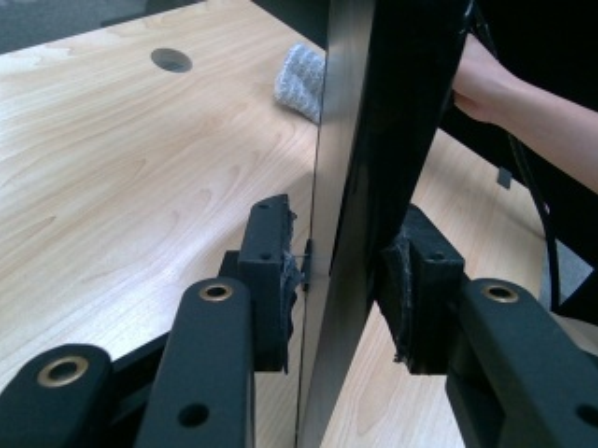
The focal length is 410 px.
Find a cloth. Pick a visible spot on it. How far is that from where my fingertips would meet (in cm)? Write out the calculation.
Where the fingertips would meet: pixel (328, 247), depth ≈ 11.2 cm
Cloth: pixel (301, 77), depth ≈ 49.4 cm
Forward = object depth - fingertip depth = 49.4 - 11.2 = 38.2 cm
Right of the fingertips ≈ 0.4 cm
Down from the fingertips ≈ -18.5 cm
Distance = √(forward² + right² + down²) = √(38.2² + 0.4² + (-18.5)²) = 42.4 cm
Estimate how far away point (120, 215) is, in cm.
33.3
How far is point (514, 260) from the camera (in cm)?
48.6
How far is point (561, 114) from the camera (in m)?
0.419
